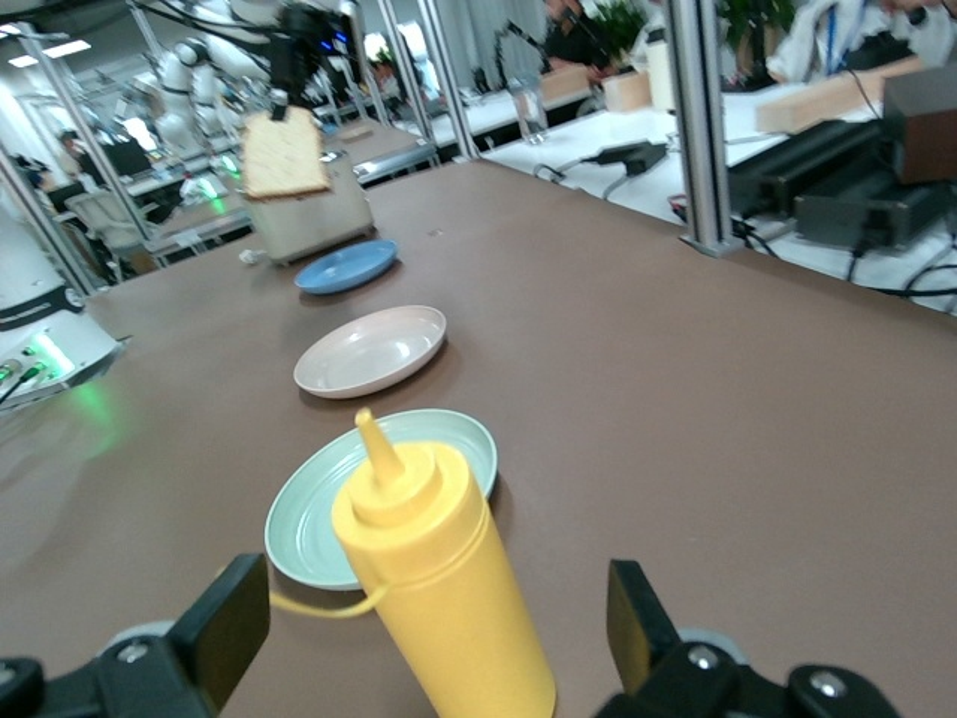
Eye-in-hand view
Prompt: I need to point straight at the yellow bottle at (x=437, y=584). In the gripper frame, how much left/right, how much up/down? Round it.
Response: To center the yellow bottle at (x=437, y=584) on the tool axis, the gripper moves 1cm to the left and 3cm down.

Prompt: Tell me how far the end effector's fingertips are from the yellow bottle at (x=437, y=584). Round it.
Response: The yellow bottle at (x=437, y=584) lies roughly 7cm from the fingertips.

